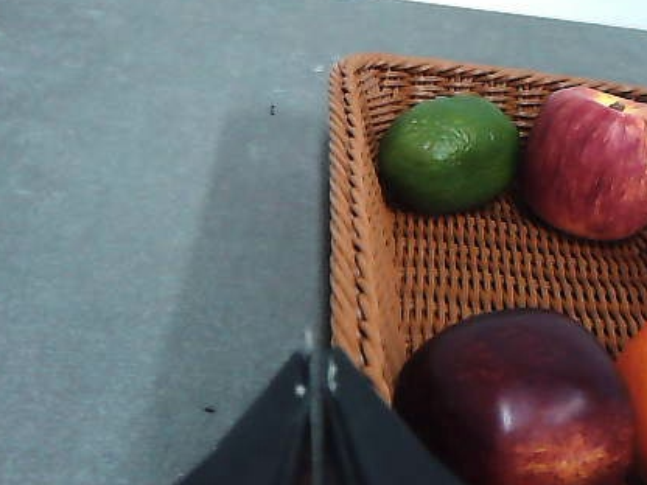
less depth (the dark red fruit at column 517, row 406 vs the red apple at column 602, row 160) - The dark red fruit
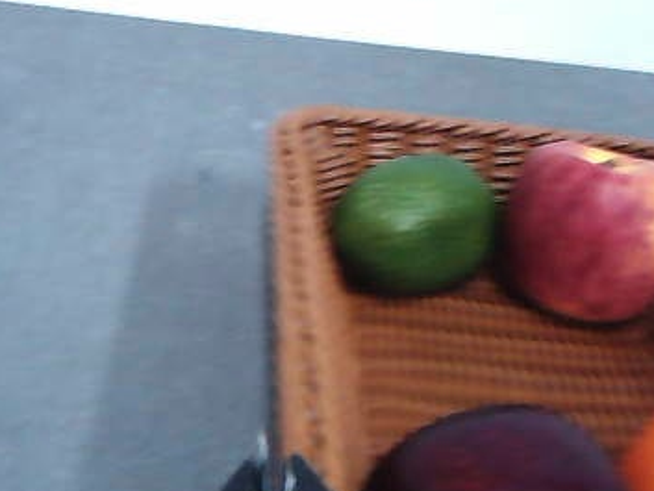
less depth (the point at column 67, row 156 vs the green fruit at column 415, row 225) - The green fruit at column 415, row 225
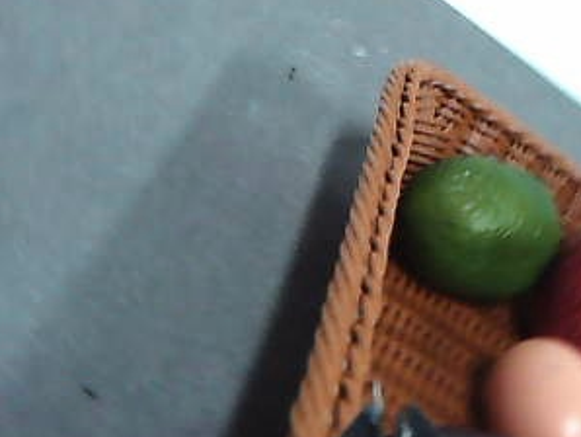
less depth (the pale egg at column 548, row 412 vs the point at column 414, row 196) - The pale egg at column 548, row 412
